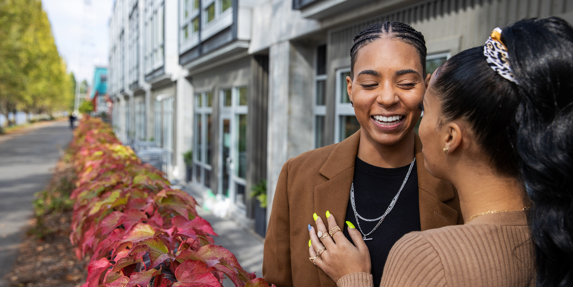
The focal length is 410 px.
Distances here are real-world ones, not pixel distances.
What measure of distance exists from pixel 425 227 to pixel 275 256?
617 mm

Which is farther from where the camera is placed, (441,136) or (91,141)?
(91,141)

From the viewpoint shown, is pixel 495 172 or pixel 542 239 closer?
pixel 542 239

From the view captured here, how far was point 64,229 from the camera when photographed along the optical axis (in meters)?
6.74

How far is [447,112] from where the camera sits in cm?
106

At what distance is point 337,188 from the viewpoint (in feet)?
5.27

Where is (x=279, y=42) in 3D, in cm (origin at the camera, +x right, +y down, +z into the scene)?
(-11, -157, 631)

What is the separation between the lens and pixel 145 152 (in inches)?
372

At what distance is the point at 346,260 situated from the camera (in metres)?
1.34

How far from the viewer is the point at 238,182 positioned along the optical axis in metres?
8.73

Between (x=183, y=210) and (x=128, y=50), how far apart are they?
24.3 meters

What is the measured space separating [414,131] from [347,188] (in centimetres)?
39

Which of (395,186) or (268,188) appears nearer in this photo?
(395,186)

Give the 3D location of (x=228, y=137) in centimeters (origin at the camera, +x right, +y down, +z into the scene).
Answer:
(-131, -14, 920)

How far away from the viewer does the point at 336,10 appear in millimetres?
4711

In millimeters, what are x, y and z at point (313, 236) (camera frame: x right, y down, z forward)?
(101, 344, 1495)

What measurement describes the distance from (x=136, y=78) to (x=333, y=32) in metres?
16.9

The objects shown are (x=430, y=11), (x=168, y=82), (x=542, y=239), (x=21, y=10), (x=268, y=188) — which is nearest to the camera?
(x=542, y=239)

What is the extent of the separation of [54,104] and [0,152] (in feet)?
220

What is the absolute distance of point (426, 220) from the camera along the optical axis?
1.48 meters

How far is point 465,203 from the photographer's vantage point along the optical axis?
1.13m

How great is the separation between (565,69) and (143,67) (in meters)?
18.9

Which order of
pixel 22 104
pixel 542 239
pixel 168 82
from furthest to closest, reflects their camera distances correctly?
pixel 22 104, pixel 168 82, pixel 542 239
